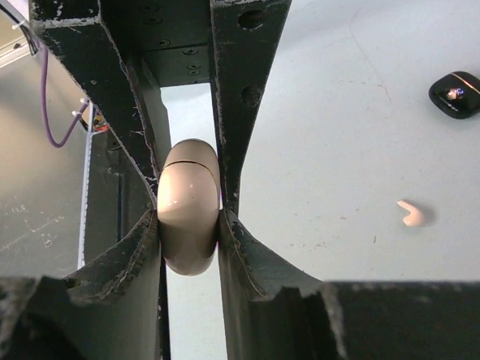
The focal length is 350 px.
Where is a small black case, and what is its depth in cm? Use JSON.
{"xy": [460, 95], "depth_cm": 36.2}
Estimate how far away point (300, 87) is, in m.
0.472
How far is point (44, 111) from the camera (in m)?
0.678
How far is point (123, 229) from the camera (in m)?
0.491
